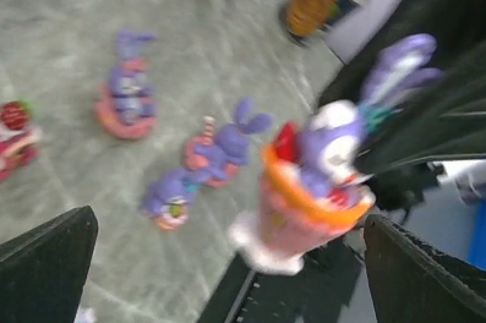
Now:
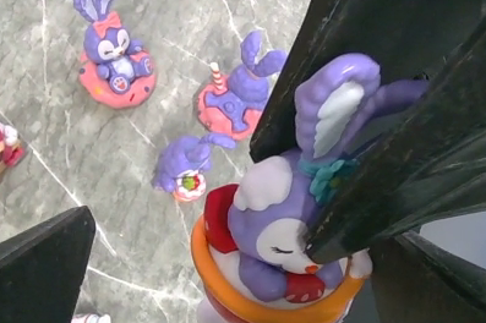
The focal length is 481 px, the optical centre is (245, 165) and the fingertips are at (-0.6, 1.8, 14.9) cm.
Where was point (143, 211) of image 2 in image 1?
[127, 230]
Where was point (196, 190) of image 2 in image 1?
[179, 218]
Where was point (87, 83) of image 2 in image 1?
[100, 111]
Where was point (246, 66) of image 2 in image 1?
[236, 124]
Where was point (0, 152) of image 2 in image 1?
[28, 144]
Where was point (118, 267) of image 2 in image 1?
[99, 275]
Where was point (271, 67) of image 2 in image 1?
[257, 126]
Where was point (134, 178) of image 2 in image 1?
[123, 199]
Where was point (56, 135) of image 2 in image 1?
[65, 148]
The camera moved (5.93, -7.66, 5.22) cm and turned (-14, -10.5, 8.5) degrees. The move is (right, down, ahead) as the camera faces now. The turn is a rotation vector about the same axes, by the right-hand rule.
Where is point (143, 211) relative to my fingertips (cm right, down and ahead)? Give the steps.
Match in image 1: (127, 230)
Lens distortion: small
Corrected for the turn = (127, 230) rotated by (14, 10.5, -8.5) degrees = (220, 122)
Parallax in y = 122 - 211 = -89 px
Pixels from centre = 122 - 165 = -43 px
Depth = (focal length · move down - pixels from centre · move ahead) / parallax = (481 · (-7.66) - (-43) · 5.22) / (-89) = (-3684.46 - (-224.46)) / (-89) = -3460 / (-89) = 38.9 cm
Right of the camera = (x - centre x) · depth / focal length = (143 - 245) · 38.9 / 481 = -8.2 cm
Down from the camera = (y - centre y) · depth / focal length = (211 - 165) · 38.9 / 481 = 3.7 cm
From the fingertips = (right, down, depth) - fingertips = (-8.2, 3.7, 38.9) - (-0.6, 1.8, 14.9) = (-7.6, 1.9, 24.0) cm
Would closing now pinch that exact spot? no
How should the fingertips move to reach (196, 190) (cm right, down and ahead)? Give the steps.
Match in image 1: (179, 218)
Lens distortion: small
Corrected for the turn = (179, 218) rotated by (14, 10.5, -8.5) degrees = (267, 103)
Parallax in y = 103 - 190 = -87 px
Pixels from centre = 103 - 165 = -62 px
Depth = (focal length · move down - pixels from centre · move ahead) / parallax = (481 · (-7.66) - (-62) · 5.22) / (-87) = (-3684.46 - (-323.64)) / (-87) = -3360.82 / (-87) = 38.6 cm
Right of the camera = (x - centre x) · depth / focal length = (196 - 245) · 38.6 / 481 = -3.9 cm
Down from the camera = (y - centre y) · depth / focal length = (190 - 165) · 38.6 / 481 = 2.0 cm
From the fingertips = (right, down, depth) - fingertips = (-3.9, 2.0, 38.6) - (-0.6, 1.8, 14.9) = (-3.3, 0.2, 23.7) cm
Would closing now pinch that exact spot? no
